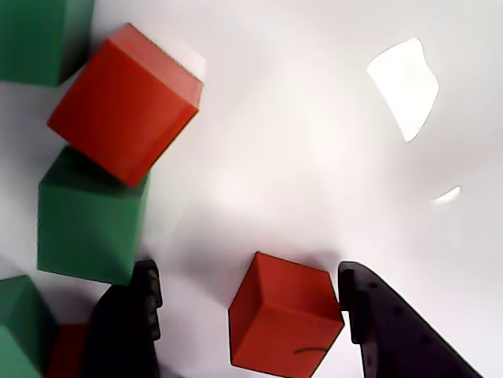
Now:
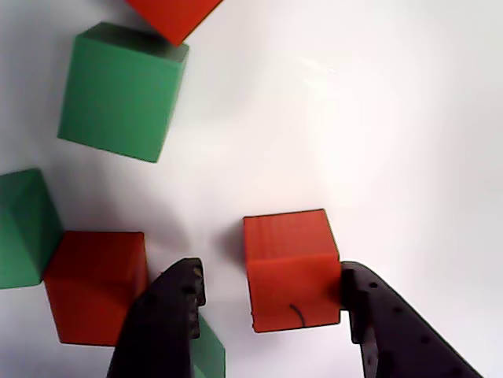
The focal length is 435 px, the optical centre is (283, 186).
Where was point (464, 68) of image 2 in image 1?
[424, 154]
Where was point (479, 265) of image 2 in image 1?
[450, 322]
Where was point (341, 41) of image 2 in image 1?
[291, 149]
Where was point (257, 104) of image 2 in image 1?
[214, 216]
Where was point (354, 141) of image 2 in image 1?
[313, 239]
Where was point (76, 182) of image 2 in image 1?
[64, 286]
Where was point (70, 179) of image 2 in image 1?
[58, 284]
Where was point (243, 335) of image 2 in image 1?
out of view
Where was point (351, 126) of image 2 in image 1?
[309, 226]
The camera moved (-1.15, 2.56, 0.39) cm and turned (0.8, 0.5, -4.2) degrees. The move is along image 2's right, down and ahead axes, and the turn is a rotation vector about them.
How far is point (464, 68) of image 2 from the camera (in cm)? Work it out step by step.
Same point in image 1: (424, 154)
Lens distortion: too large to triangulate
Depth by eye ≈ 9.5 cm
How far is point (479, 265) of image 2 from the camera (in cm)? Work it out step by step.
Same point in image 1: (450, 322)
Lens distortion: too large to triangulate
Depth by eye ≈ 12.3 cm
